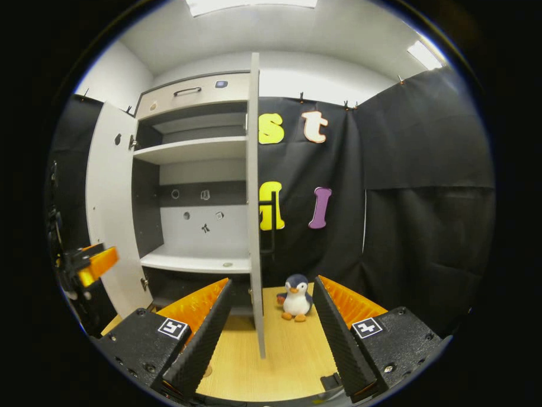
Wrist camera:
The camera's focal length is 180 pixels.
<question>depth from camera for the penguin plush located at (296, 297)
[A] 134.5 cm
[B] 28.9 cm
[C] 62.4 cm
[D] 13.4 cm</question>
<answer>[C] 62.4 cm</answer>
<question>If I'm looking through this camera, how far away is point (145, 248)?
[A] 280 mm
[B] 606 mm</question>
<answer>[B] 606 mm</answer>
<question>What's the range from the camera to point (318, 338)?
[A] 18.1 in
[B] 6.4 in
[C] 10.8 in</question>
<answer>[A] 18.1 in</answer>
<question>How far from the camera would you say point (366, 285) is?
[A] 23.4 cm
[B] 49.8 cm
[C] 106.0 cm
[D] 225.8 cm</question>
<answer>[C] 106.0 cm</answer>
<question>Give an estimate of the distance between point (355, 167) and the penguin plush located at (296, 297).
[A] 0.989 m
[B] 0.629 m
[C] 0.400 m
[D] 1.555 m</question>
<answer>[A] 0.989 m</answer>
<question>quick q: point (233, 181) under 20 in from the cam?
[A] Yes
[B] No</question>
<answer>[B] No</answer>
